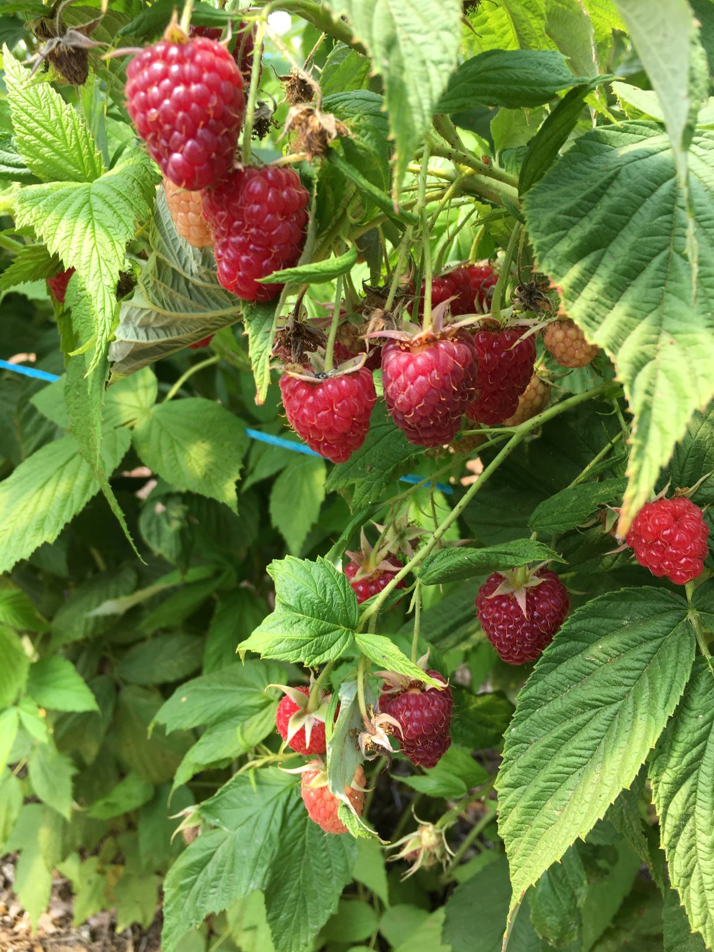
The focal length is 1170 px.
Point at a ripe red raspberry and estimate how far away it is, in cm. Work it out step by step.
Pixel: (186, 108)
Edge pixels: (170, 25), (202, 188)
Size in pixels = √((202 − 170)² + (188 − 25)²) = 166 px
Actual size ≈ 2.5 cm
Distance from the camera = focal length × actual size / size in pixels = 1170 × 2.5 / 166 = 17.6 cm
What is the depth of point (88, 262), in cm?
20.9
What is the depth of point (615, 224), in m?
0.19
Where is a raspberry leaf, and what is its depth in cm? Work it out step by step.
Pixel: (587, 721)
Edge pixels: (513, 907), (659, 590)
Size in pixels = √((659 − 513)² + (907 − 590)²) = 349 px
Actual size ≈ 6.6 cm
Distance from the camera = focal length × actual size / size in pixels = 1170 × 6.6 / 349 = 22.1 cm
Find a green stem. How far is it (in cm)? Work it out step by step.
Pixel: (483, 480)
Edge pixels: (359, 623), (608, 380)
Size in pixels = √((608 − 359)² + (623 − 380)²) = 348 px
Actual size ≈ 7.4 cm
Distance from the camera = focal length × actual size / size in pixels = 1170 × 7.4 / 348 = 24.9 cm
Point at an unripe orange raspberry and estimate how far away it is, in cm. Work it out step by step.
Pixel: (188, 214)
Edge pixels: (165, 175), (206, 247)
Size in pixels = √((206 − 165)² + (247 − 175)²) = 83 px
Actual size ≈ 1.5 cm
Distance from the camera = focal length × actual size / size in pixels = 1170 × 1.5 / 83 = 21.1 cm
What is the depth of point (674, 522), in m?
0.23
